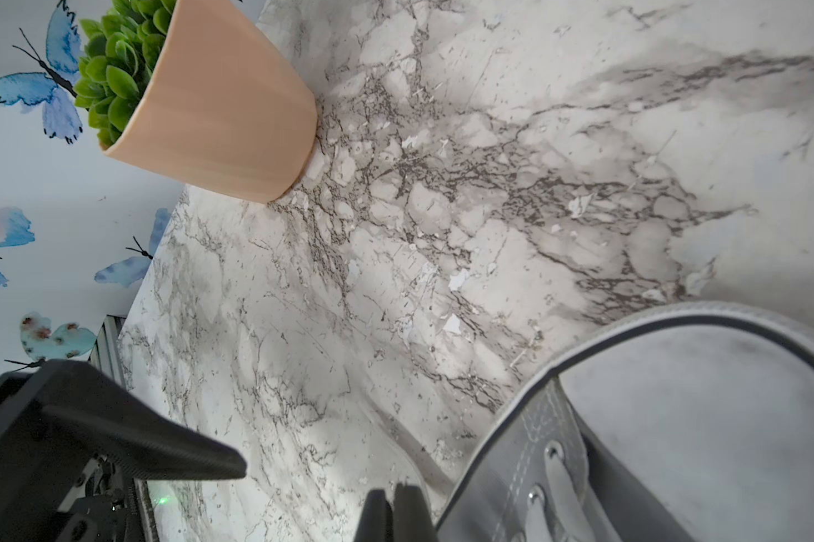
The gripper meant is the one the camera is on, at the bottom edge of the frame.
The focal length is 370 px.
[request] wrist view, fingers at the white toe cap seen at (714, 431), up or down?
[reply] up
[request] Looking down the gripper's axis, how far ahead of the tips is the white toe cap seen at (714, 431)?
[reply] 1.1 centimetres
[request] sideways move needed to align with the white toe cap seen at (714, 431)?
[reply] 8.6 centimetres right
